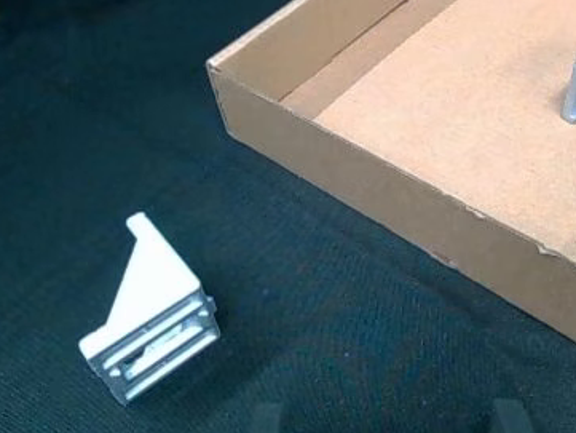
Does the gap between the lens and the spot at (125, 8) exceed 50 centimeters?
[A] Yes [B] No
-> [B]
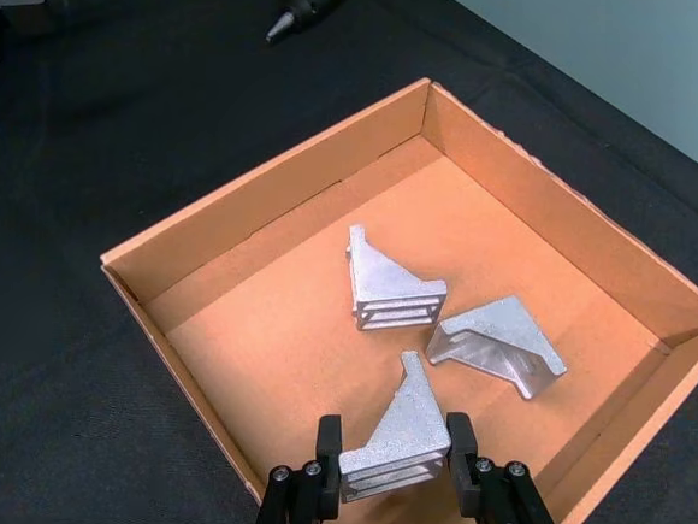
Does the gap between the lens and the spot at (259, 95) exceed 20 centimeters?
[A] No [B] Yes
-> [B]
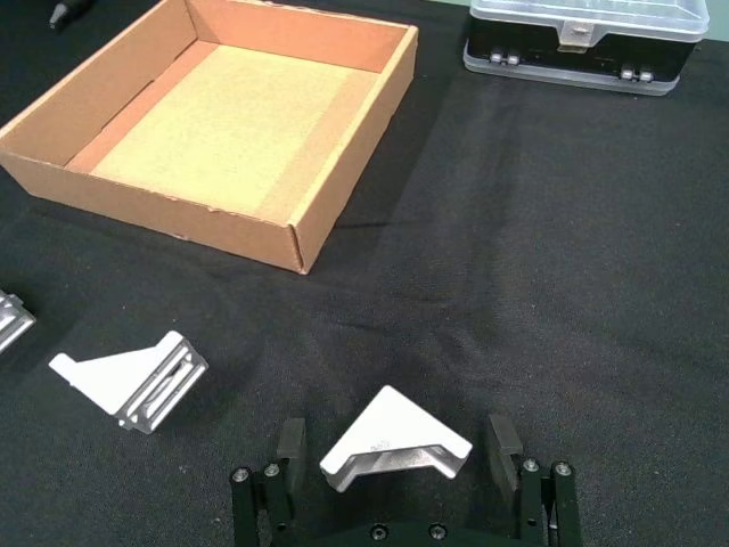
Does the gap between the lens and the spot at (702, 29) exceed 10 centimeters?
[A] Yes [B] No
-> [A]
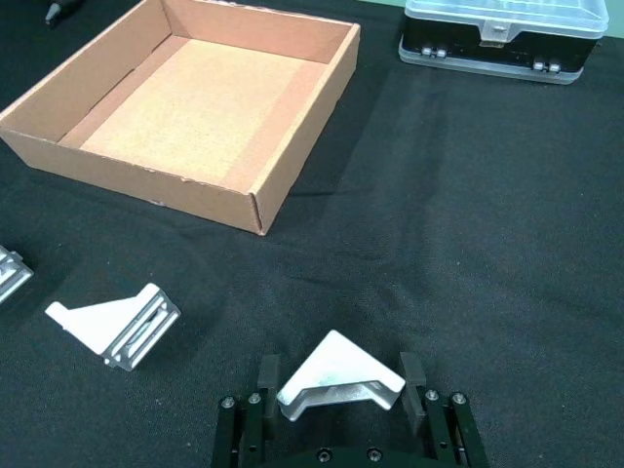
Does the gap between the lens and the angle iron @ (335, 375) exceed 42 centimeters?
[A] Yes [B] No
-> [B]
